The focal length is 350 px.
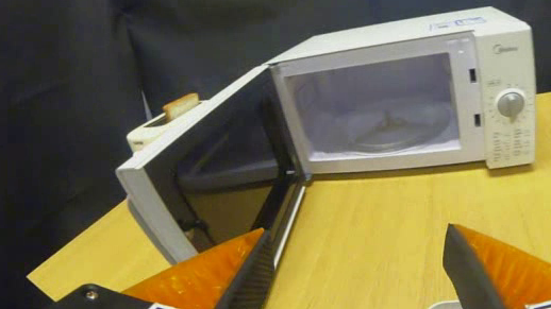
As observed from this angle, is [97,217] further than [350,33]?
Yes

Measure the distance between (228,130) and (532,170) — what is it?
0.426 metres

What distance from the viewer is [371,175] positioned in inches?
22.09

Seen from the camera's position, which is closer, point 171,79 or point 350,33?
point 350,33

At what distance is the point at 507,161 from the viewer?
42.4cm

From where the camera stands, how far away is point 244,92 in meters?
0.432

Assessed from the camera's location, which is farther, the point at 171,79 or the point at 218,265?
the point at 171,79

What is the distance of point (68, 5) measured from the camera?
0.864 meters

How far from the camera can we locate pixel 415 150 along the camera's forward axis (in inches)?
20.41

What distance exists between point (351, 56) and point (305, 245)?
1.018ft

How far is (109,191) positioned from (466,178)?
102.3cm

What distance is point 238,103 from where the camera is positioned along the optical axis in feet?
1.363

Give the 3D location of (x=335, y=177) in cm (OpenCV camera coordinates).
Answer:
(10.1, 4.7, 59.3)

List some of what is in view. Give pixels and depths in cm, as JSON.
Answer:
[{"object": "turntable plate", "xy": [396, 132], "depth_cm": 59.2}, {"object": "microwave door", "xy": [194, 169], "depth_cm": 31.3}, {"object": "white microwave", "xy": [491, 51], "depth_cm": 35.0}, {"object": "control knob", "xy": [512, 103], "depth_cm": 37.1}]

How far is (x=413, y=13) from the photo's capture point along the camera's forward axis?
76.3 cm

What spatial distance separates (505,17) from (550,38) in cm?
38.6

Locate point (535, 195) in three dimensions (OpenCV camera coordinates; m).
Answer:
(0.334, 0.080, 0.367)

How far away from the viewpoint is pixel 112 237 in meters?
0.644
